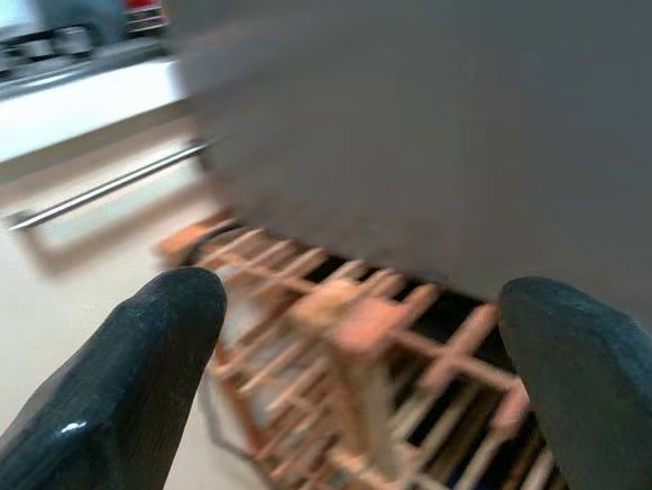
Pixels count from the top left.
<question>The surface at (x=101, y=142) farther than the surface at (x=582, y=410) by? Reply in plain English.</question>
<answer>Depth difference is 0.37 m.</answer>
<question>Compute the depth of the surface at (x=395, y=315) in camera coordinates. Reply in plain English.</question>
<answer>The surface at (x=395, y=315) sits about 0.33 m away.</answer>
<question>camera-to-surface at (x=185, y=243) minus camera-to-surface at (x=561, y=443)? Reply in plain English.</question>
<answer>Roughly 0.42 m farther from the camera.</answer>
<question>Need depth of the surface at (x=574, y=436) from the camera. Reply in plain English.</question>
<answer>Somewhere near 0.08 m.</answer>
